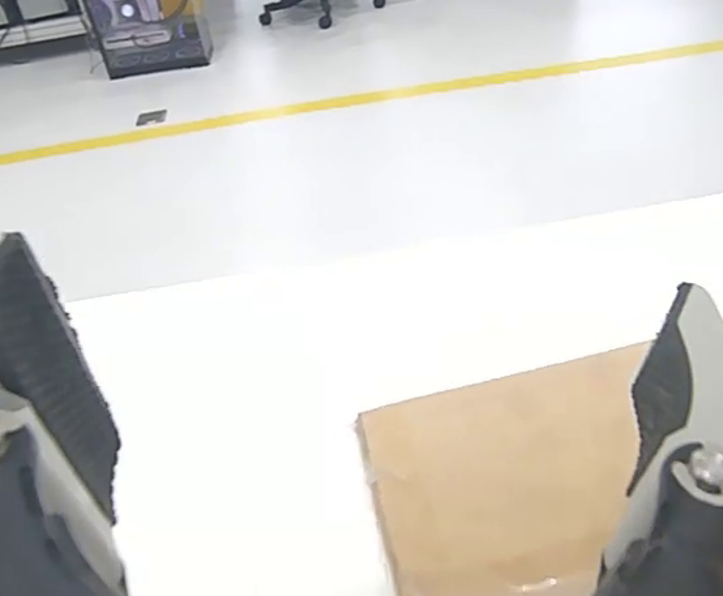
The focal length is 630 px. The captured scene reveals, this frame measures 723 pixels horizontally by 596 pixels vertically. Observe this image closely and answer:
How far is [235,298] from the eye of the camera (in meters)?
0.621

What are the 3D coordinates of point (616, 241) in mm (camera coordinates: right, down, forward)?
(252, -55, 613)

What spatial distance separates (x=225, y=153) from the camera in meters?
2.102

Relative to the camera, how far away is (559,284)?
0.579 meters

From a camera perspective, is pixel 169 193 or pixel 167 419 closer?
pixel 167 419

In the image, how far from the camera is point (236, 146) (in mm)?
2138

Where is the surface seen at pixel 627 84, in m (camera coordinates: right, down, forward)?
(0.976, -0.784, 2.234)

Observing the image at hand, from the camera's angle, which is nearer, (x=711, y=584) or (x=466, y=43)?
(x=711, y=584)

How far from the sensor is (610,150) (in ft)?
6.272

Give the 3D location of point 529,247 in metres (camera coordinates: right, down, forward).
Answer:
(0.167, -0.051, 0.622)

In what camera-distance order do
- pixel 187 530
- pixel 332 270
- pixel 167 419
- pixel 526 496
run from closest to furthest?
pixel 526 496 < pixel 187 530 < pixel 167 419 < pixel 332 270

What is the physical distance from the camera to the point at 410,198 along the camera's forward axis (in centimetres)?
180.8

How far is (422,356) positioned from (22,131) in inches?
95.16

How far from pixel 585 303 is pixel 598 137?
5.244ft

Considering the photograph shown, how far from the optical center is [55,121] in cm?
243.0

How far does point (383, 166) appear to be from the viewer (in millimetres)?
1951

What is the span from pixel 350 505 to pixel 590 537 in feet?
0.751

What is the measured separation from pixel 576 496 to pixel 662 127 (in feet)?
6.735

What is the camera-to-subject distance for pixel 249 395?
20.76 inches

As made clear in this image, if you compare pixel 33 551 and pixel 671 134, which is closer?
pixel 33 551

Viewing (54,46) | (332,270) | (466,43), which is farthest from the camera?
(54,46)

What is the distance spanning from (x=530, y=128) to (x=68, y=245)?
150.1cm

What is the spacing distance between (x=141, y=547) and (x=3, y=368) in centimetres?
39.2
